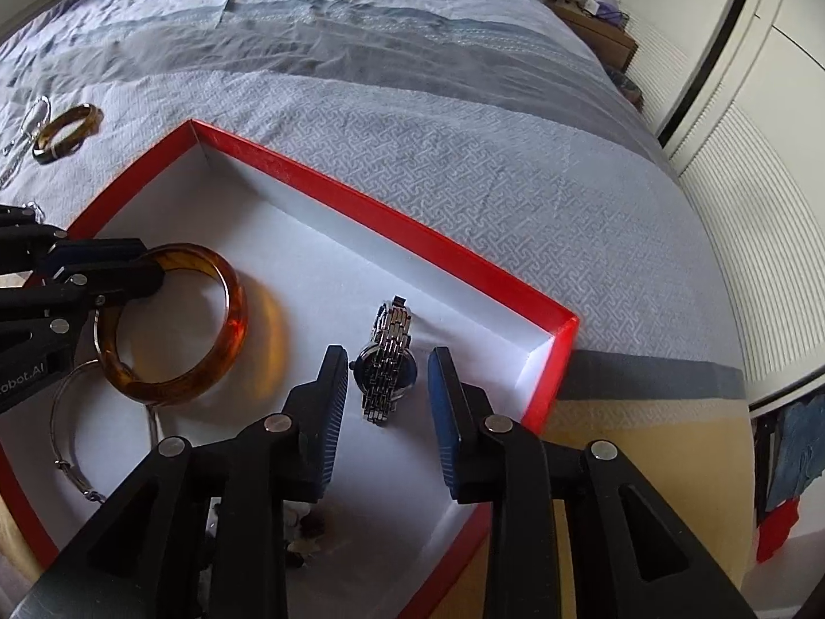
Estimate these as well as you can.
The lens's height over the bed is 13 cm.
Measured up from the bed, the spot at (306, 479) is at 5 cm.
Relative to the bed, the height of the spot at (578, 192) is 0 cm.
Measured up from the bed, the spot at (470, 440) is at 5 cm.
